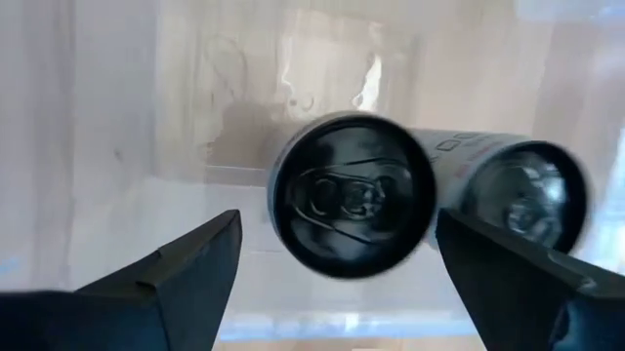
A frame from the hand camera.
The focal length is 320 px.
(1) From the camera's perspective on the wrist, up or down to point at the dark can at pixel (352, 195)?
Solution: Up.
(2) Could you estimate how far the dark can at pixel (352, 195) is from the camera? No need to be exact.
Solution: Around 103 millimetres.
